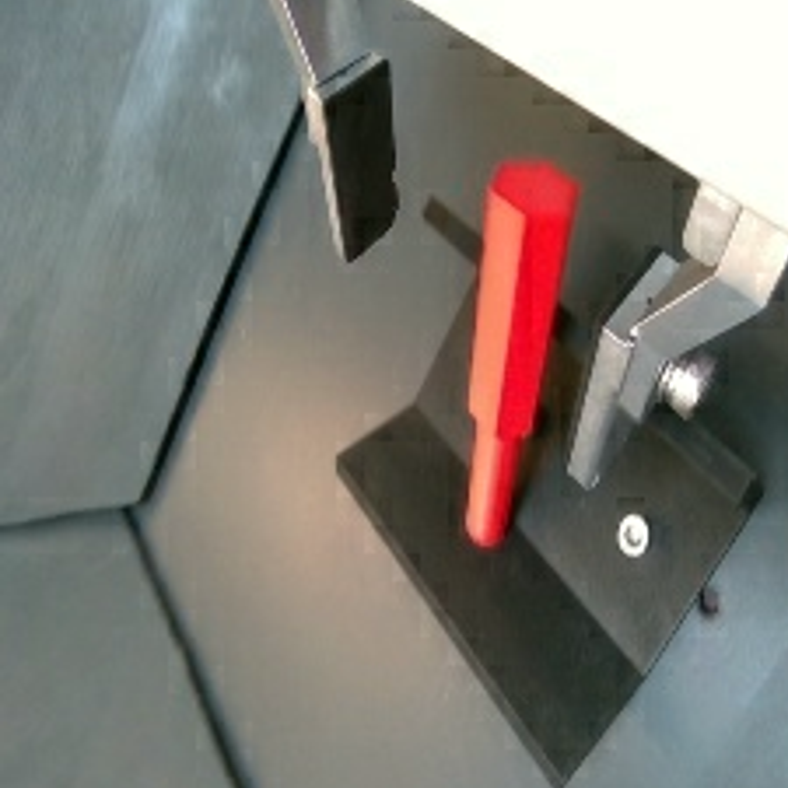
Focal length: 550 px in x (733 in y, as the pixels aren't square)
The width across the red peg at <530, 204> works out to 1.9 centimetres.
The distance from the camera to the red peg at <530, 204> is 12.7 centimetres.
